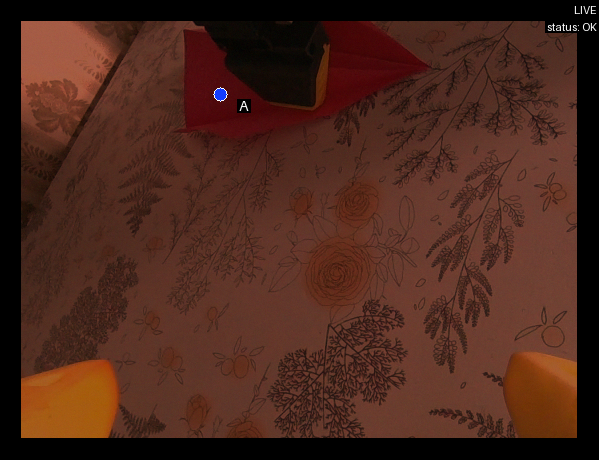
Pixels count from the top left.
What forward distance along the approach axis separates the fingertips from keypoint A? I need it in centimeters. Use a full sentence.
The fingertips would draw level with keypoint A after a forward move of 25.2 centimeters.

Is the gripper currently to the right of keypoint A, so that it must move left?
Yes

